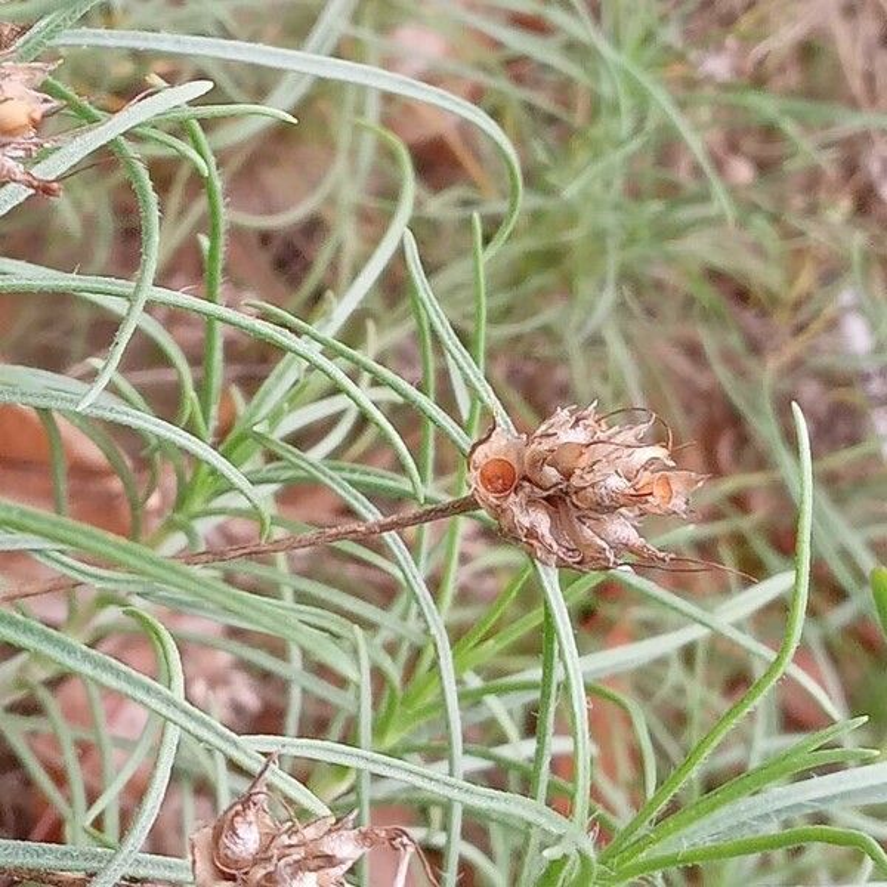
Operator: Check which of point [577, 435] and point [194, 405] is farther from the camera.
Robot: Point [194, 405] is the more distant one.
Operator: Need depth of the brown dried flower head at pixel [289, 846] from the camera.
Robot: Depth: 4.1 in.
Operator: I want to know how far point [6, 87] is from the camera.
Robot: Close to 3.9 in.
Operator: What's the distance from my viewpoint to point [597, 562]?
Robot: Close to 4.4 in.
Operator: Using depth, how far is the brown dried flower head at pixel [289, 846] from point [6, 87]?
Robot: Just about 1.6 in.
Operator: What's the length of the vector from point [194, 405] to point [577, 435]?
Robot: Straight line: 1.3 in.
